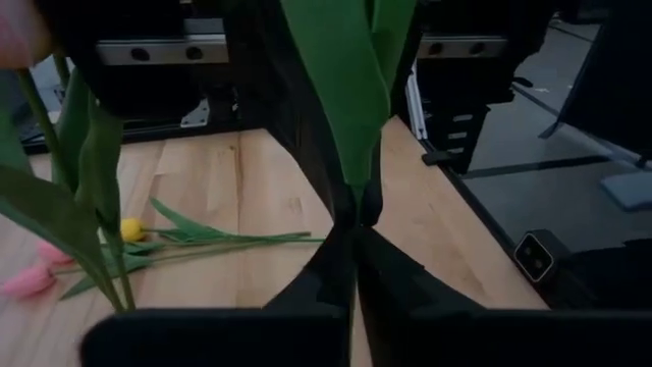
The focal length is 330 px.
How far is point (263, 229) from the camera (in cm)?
45.8
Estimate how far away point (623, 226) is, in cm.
157.7
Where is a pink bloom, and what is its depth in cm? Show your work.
Position in the image: (31, 281)
Endpoints: (21, 271), (32, 294)
Size in pixels = sqrt((32 - 21)^2 + (294 - 271)^2) = 25 px
Actual size ≈ 2.9 cm
Depth = focal length * actual size / size in pixels = 330 * 2.9 / 25 = 38.3 cm
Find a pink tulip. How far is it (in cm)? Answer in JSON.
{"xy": [25, 40], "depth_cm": 10.8}
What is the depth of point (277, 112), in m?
0.127
